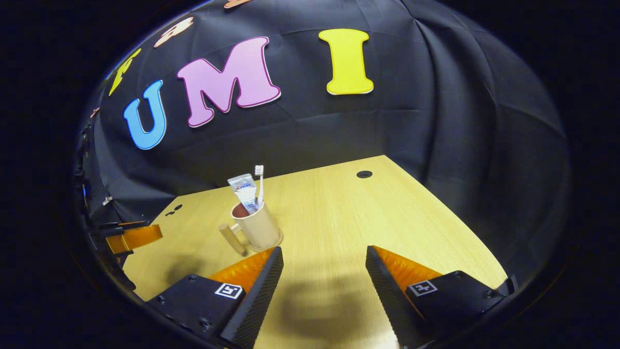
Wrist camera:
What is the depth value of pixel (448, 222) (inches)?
Around 10.0 inches.
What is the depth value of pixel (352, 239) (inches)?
Around 11.6 inches.
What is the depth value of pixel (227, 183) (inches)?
Around 27.1 inches.
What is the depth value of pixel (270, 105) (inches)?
Around 20.0 inches.
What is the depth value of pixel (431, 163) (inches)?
Around 21.0 inches.
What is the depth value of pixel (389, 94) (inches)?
Around 19.2 inches.
